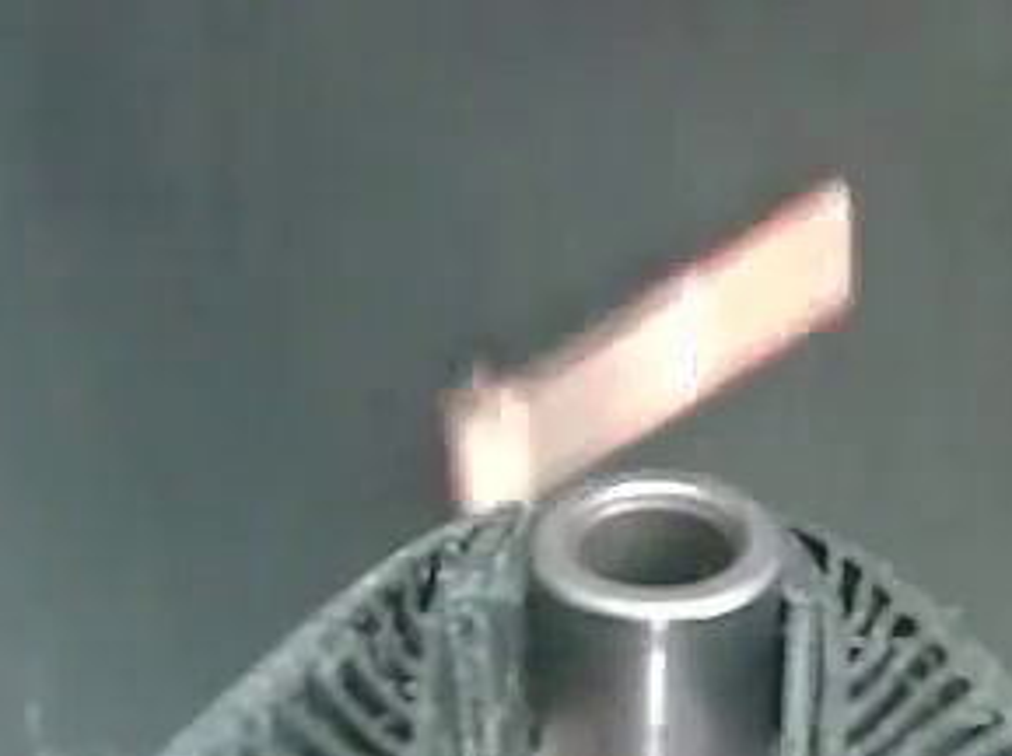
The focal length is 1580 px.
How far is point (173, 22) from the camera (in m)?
0.278
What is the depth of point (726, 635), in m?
0.112
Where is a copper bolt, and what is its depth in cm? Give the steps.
Location: (667, 337)
Endpoints: (448, 468), (855, 242)
Apparent span = sqrt((855 - 448)^2 + (468 - 242)^2) = 466 px
True span ≈ 8.2 cm
Distance from the camera = focal length * true span / apparent span = 1580 * 8.2 / 466 = 27.8 cm
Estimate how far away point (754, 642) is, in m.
0.113
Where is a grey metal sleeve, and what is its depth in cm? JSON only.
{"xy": [635, 733], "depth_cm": 11.3}
